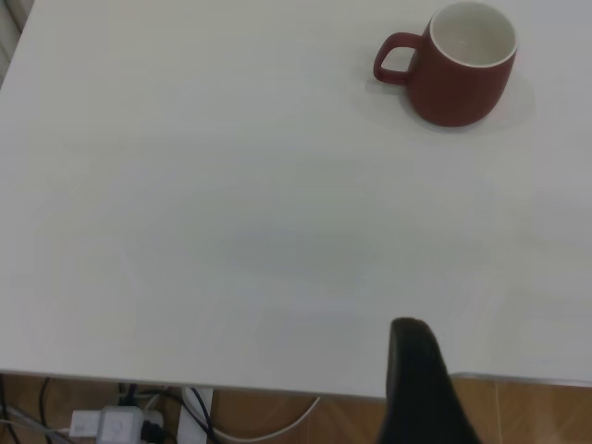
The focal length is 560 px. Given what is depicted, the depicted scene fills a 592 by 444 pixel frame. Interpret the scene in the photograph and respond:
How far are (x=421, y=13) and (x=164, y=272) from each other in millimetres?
396

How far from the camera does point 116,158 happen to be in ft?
1.764

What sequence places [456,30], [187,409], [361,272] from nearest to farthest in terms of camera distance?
[361,272] < [456,30] < [187,409]

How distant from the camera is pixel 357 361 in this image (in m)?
0.464

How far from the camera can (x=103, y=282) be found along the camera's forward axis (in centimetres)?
48.6

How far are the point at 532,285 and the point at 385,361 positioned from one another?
0.149 m

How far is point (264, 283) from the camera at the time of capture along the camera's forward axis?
0.490 m

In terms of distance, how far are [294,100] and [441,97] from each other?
0.473ft

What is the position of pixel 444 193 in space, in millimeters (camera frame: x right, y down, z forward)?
(133, -33, 533)

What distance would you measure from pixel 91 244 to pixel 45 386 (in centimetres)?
86.1

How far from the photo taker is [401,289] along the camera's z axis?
19.36 inches

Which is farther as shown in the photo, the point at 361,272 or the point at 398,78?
the point at 398,78

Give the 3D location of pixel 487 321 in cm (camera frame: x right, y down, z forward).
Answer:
(15.6, 7.9, 48.2)

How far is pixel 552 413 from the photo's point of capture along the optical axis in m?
1.202

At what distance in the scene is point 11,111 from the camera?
55.6 cm

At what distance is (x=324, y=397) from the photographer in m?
0.458

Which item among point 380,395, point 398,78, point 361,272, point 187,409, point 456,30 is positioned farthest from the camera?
point 187,409

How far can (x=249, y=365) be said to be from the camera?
0.460 m

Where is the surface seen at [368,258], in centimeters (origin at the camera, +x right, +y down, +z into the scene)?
(5.9, 2.7, 50.3)

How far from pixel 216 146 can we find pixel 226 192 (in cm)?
5.2

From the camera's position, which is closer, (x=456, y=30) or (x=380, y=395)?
(x=380, y=395)

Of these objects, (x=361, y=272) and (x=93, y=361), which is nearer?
(x=93, y=361)

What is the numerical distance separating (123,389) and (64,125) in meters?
0.764
